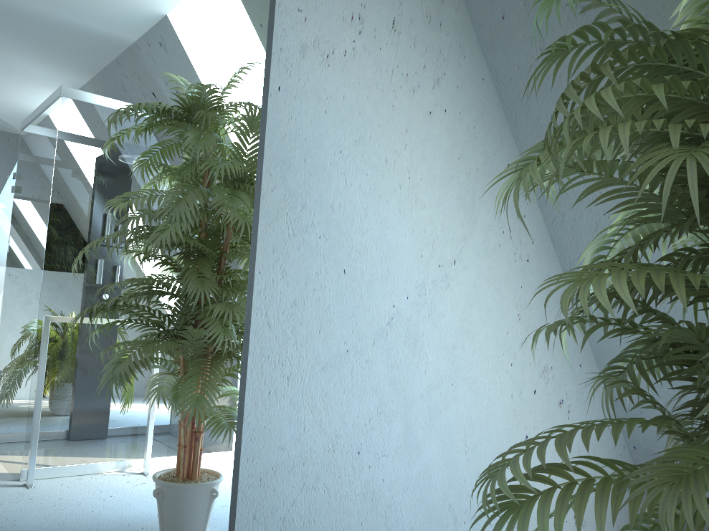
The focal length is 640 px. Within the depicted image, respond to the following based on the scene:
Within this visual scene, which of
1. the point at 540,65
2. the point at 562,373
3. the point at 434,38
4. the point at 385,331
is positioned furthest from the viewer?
the point at 562,373

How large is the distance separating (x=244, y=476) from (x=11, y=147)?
926 mm

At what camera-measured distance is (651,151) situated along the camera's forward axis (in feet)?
2.81

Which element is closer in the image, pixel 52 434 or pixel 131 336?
pixel 52 434

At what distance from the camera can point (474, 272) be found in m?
2.15

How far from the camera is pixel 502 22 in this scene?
2.09m

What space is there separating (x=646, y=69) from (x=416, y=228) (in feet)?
3.08

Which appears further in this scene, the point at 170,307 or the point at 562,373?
the point at 562,373

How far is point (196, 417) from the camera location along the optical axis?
1530 millimetres

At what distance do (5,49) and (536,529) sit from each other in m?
1.39

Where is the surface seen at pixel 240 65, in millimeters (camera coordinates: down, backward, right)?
(-513, -1630, -292)

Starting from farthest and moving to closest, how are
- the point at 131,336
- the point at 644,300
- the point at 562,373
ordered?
the point at 562,373 → the point at 131,336 → the point at 644,300

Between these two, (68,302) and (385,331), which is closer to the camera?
(68,302)

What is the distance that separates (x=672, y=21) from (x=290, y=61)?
1.05 meters

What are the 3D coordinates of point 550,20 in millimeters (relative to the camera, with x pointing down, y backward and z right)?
(-765, -1983, 610)

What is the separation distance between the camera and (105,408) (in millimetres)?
1399

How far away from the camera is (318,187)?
1755 millimetres

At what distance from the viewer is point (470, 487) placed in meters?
2.11

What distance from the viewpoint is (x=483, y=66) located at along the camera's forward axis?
2.21 meters

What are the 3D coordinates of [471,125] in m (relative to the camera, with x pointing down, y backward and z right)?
(-0.48, -2.16, 0.40)

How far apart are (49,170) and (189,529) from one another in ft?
2.90

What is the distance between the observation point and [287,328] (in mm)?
1681

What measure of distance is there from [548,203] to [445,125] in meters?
0.55
